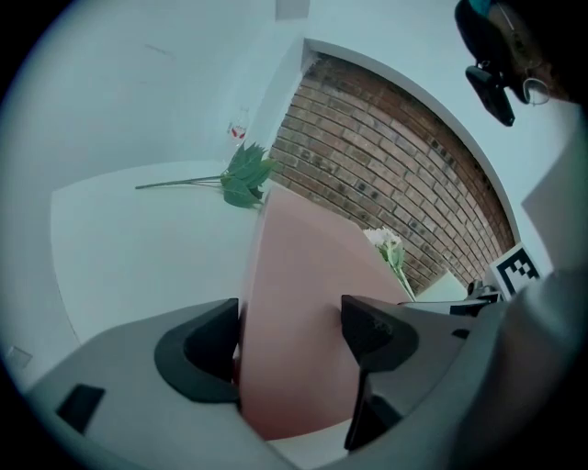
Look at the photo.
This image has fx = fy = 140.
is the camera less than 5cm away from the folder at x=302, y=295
No
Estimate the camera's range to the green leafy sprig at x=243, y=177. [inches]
10.6in
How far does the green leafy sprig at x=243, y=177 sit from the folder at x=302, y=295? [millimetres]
261mm
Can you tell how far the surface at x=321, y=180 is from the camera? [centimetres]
68.2cm
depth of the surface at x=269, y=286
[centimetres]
8.6cm
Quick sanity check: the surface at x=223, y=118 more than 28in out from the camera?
No
